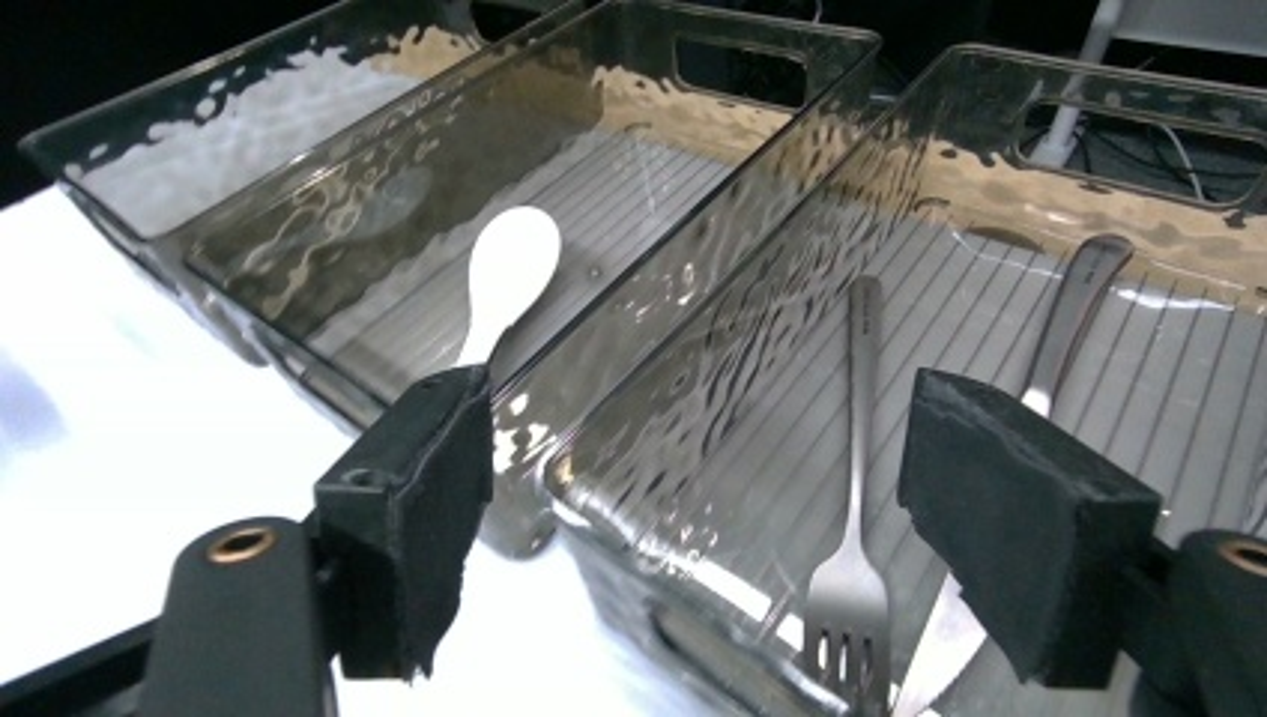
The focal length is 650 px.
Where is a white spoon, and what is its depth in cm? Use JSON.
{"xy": [509, 276], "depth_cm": 29.9}
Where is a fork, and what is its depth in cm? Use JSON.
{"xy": [853, 494], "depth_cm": 21.8}
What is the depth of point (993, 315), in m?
0.266
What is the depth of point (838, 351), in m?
0.263
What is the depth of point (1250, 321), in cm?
24.7
